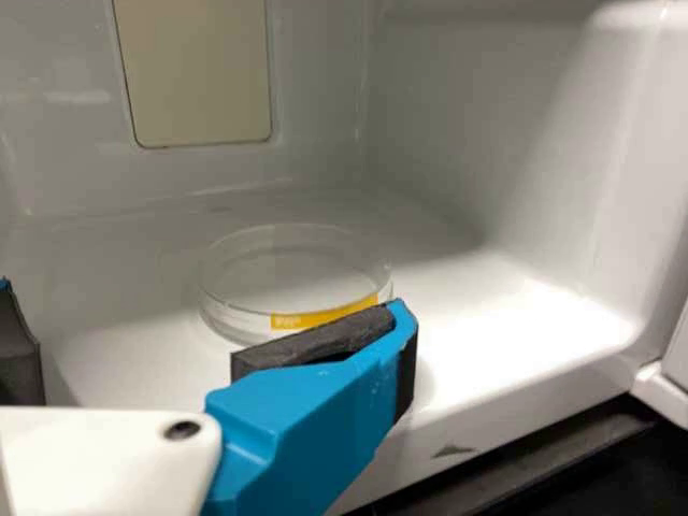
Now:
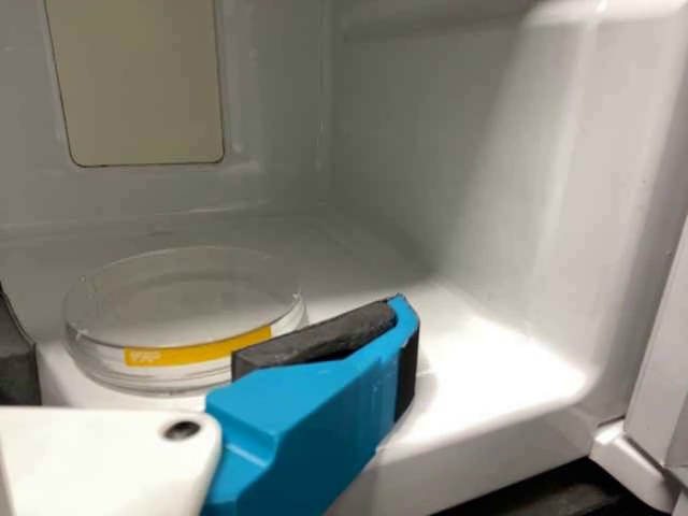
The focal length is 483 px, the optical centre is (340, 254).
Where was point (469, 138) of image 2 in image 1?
[525, 121]
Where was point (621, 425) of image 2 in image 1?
[659, 364]
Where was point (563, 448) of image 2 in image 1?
[613, 385]
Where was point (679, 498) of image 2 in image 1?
out of view
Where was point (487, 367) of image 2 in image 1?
[550, 321]
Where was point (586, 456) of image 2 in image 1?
[626, 392]
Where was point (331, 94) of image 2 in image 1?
[372, 71]
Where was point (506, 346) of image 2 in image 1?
[561, 303]
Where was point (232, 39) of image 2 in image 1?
[281, 20]
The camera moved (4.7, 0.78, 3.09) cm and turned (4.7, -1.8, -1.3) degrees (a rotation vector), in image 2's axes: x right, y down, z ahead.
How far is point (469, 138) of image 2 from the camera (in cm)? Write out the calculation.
Same point in image 1: (525, 121)
Lens distortion: small
Corrected for the turn = (525, 121) rotated by (-4.7, 1.8, 1.3) degrees = (541, 166)
Disparity in x = 541 − 469 = 72 px
Pixels from centre = 541 − 340 = 201 px
Depth = (focal length × move right − pixels from centre × move ahead) ÷ disparity = (483 × 4.7 − 201 × 3.09) ÷ 72 = (2270.1 − 621.09) ÷ 72 = 1649.01 ÷ 72 = 22.9 cm
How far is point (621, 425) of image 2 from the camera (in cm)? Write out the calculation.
Same point in image 1: (659, 364)
Lens distortion: small
Corrected for the turn = (659, 364) rotated by (-4.7, 1.8, 1.3) degrees = (686, 417)
Disparity in x = 686 − 621 = 65 px
Pixels from centre = 686 − 340 = 346 px
Depth = (focal length × move right − pixels from centre × move ahead) ÷ disparity = (483 × 4.7 − 346 × 3.09) ÷ 65 = (2270.1 − 1069.14) ÷ 65 = 1200.96 ÷ 65 = 18.5 cm
